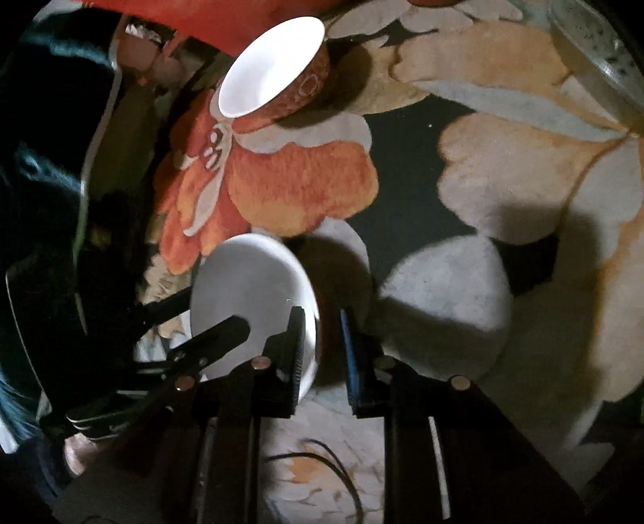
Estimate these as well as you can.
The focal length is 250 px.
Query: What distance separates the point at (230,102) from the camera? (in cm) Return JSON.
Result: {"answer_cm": 17.7}
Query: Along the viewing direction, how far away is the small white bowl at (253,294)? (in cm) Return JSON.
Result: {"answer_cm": 15.4}
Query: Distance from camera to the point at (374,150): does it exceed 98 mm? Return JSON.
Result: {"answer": true}
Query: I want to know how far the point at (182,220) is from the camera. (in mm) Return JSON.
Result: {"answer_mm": 288}
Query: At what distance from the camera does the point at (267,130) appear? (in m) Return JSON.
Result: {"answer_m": 0.228}
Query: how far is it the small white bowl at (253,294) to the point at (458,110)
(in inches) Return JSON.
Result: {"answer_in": 7.8}
